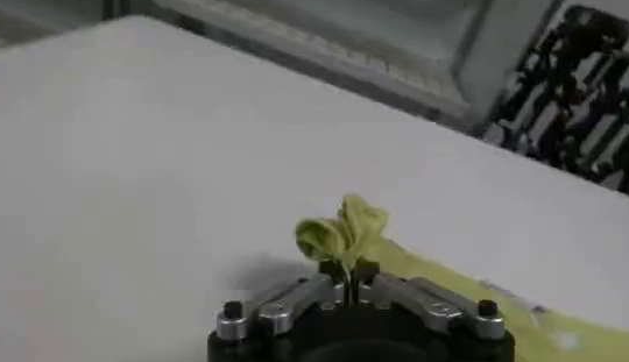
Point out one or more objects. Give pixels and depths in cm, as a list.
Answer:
- T-shirt (580, 354): 28.4 cm
- tabletop (126, 176): 29.7 cm

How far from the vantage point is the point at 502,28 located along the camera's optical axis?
39.57 inches

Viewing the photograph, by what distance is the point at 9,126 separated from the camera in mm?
300

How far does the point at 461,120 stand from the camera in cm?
108.2

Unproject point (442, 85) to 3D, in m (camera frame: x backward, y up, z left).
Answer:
(-1.125, 0.284, -0.379)

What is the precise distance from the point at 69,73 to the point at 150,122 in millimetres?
111

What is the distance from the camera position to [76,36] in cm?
46.8

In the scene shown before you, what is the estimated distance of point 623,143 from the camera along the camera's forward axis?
1.273 metres

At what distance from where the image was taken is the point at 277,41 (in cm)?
101.9

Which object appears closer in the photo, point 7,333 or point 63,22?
point 7,333

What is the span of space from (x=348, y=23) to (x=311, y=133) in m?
1.006

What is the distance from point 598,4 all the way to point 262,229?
1.686 m

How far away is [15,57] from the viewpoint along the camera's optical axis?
38.5 centimetres

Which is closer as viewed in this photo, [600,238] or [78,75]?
[78,75]

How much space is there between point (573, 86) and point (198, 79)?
102.2 cm

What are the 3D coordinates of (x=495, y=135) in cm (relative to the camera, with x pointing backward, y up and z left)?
(-137.4, 16.5, -65.9)

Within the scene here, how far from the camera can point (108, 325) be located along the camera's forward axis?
0.661 ft

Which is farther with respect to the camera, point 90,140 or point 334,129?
point 334,129
